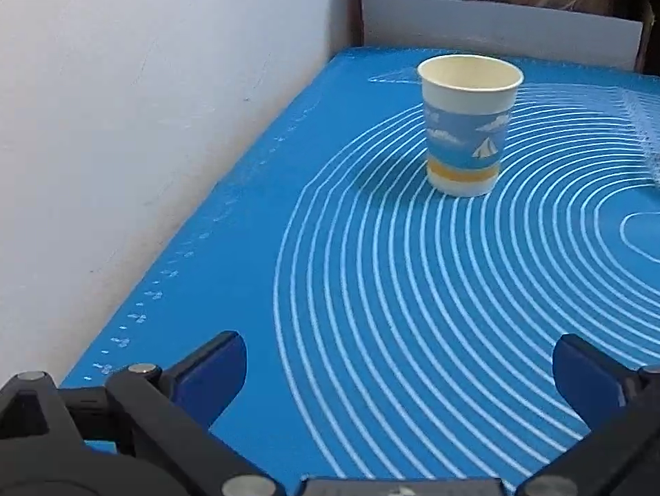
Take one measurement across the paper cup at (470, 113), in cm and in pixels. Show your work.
Actual span ≈ 10.4 cm
Opposite edges: (470, 54), (470, 196)
Span in pixels = 196 − 54 = 142 px
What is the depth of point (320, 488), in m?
0.06
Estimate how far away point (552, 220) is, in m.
0.34
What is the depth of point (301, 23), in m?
0.52
